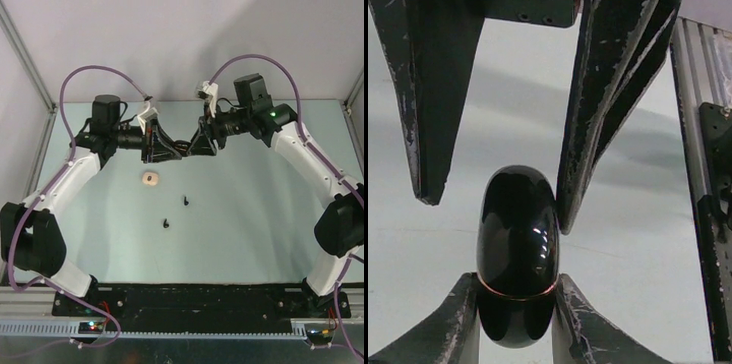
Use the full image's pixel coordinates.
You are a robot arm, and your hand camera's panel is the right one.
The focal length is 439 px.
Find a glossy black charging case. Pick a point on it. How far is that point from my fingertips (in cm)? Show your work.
Where the fingertips would meet: pixel (520, 285), depth ~ 14.9 cm
Glossy black charging case: pixel (516, 257), depth ~ 11.6 cm
Ahead = object depth - fingertip depth = 11.6 - 14.9 = -3.3 cm
Right of the fingertips ~ -0.1 cm
Down from the fingertips ~ -1.2 cm
Total distance = sqrt(ahead**2 + right**2 + down**2) = sqrt((-3.3)**2 + (-0.1)**2 + (-1.2)**2) = 3.5 cm
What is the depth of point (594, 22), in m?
0.111
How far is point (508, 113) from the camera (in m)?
0.551
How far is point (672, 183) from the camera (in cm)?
55.7
